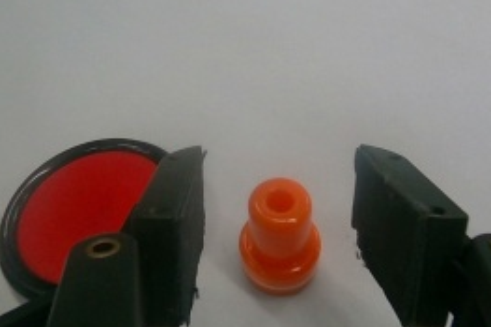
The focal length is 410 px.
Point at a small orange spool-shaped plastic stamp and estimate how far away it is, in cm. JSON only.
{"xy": [279, 238], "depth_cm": 11.3}
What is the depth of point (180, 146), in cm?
17.7
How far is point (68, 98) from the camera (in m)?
0.203
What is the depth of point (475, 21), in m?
0.222
